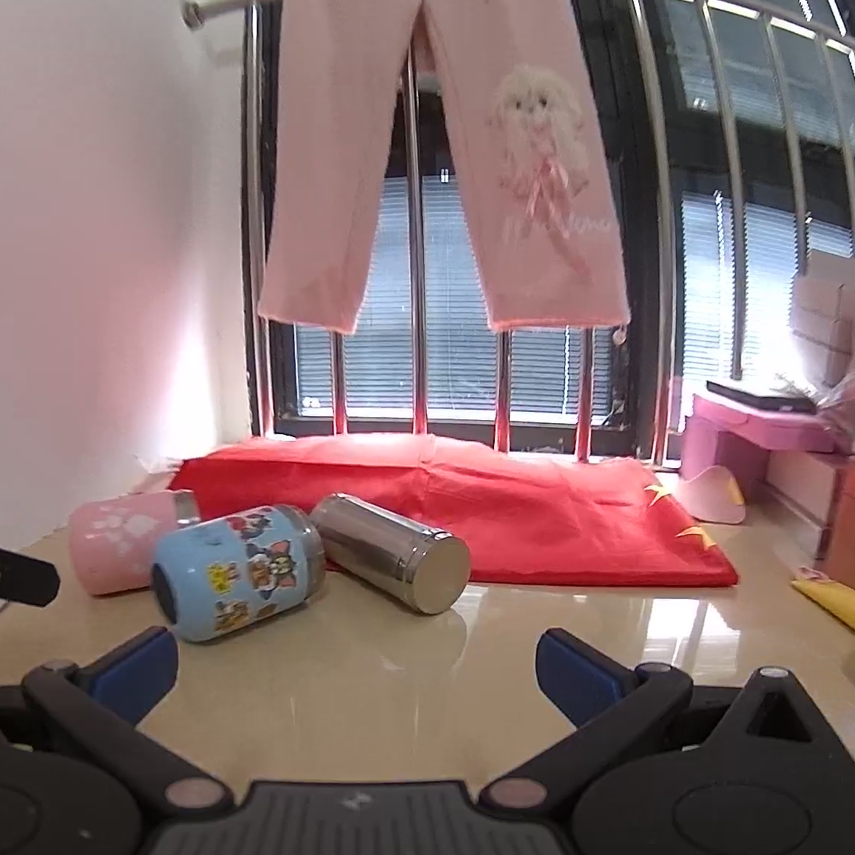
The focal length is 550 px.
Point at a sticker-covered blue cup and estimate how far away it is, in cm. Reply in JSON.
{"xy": [223, 574], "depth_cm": 36.1}
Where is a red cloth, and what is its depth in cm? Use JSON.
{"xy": [540, 521], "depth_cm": 57.2}
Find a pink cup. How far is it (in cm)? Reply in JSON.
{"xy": [112, 534], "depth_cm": 42.7}
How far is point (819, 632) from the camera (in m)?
0.33
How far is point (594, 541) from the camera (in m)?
0.52
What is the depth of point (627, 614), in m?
0.40
